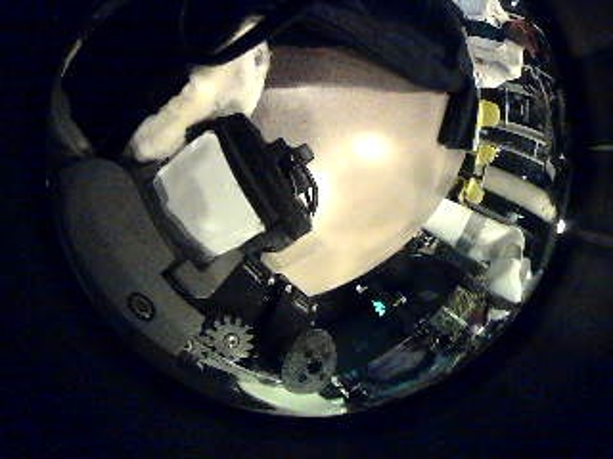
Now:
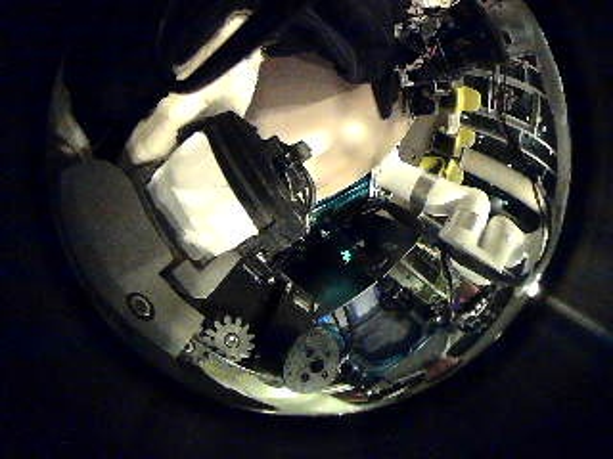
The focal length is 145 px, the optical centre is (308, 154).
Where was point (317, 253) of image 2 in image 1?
[346, 306]
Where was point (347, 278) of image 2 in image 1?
[381, 334]
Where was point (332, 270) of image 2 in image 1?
[363, 326]
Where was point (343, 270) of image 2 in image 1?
[377, 326]
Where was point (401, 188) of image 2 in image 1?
[448, 232]
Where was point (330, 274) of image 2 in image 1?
[361, 330]
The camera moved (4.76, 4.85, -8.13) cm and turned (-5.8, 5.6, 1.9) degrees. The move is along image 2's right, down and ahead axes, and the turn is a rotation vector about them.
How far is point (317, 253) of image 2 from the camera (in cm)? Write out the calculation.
In image 1: (346, 306)
Lens distortion: too large to triangulate
Estimated depth ~ 32.9 cm
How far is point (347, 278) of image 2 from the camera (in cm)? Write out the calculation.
In image 1: (381, 334)
Lens distortion: too large to triangulate
Estimated depth ~ 24.2 cm
